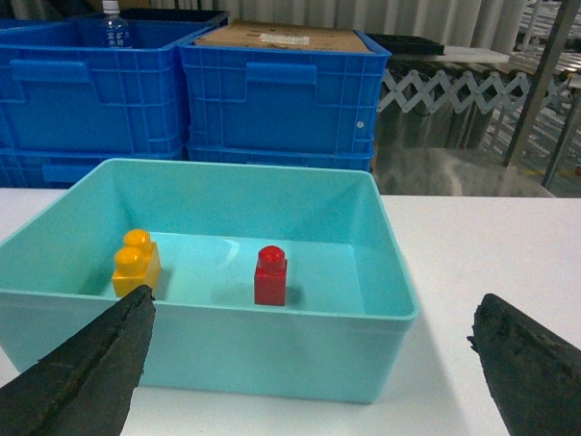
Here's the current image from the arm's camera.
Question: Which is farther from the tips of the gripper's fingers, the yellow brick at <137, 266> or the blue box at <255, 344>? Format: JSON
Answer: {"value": "yellow brick"}

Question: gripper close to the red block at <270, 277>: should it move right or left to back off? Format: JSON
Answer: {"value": "right"}

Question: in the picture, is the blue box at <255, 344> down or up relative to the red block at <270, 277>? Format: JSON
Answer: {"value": "down"}

